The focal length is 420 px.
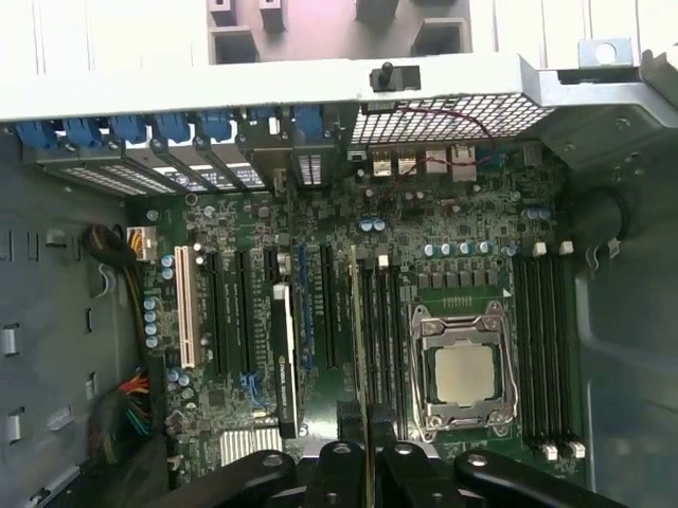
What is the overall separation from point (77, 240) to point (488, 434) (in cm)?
30.8

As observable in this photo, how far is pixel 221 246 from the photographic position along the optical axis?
308mm

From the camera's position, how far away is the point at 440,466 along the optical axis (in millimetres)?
114

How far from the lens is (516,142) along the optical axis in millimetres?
287

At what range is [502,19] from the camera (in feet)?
1.100

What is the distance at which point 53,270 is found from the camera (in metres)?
0.217

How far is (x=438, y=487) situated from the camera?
0.307 ft

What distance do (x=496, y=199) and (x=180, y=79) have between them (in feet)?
0.787

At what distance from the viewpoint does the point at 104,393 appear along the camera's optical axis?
0.841 ft

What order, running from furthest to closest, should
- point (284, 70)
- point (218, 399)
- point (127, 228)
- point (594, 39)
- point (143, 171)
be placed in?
point (218, 399) > point (127, 228) > point (143, 171) > point (594, 39) > point (284, 70)

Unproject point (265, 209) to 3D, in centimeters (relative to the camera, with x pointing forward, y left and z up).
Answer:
(30.8, 5.3, 3.7)

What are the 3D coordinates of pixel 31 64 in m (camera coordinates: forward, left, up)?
(0.321, 0.237, 0.152)

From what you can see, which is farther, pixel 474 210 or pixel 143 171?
pixel 474 210

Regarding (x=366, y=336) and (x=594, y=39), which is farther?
(x=366, y=336)

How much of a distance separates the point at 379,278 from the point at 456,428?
0.408 ft

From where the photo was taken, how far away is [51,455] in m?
0.207

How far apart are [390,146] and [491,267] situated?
11.9cm

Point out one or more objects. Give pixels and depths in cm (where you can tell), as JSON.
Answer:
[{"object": "long black sockets", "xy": [385, 339], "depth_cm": 30.8}, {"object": "CPU socket", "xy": [465, 369], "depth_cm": 30.6}, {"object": "ram", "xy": [357, 339]}]
